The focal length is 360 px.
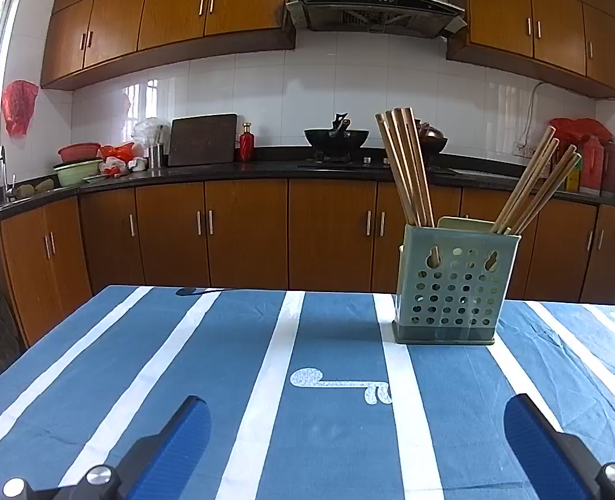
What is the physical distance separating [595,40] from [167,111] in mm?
2654

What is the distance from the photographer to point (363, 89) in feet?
6.345

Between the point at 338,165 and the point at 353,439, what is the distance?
4.768 ft

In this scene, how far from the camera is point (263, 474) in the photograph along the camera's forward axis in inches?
8.80

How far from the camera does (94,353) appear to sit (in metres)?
0.374

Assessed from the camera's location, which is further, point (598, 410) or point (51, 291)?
point (51, 291)

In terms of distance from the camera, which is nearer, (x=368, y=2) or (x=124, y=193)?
(x=368, y=2)

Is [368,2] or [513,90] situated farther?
[513,90]

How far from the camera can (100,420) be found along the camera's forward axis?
10.50 inches

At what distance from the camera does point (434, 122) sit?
193.8 cm

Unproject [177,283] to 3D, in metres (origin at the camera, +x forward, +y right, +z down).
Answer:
(1.711, -0.654, 0.151)

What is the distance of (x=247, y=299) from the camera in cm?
53.2

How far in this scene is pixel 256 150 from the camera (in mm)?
2069

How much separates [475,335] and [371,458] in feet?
0.765

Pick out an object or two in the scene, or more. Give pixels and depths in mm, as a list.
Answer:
- pale green perforated utensil holder (453, 286): 382 mm
- striped blue tablecloth (337, 474): 222 mm

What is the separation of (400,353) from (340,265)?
1.230 m

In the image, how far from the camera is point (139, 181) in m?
1.595

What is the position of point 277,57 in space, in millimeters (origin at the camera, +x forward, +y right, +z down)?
(1930, -212, -1161)
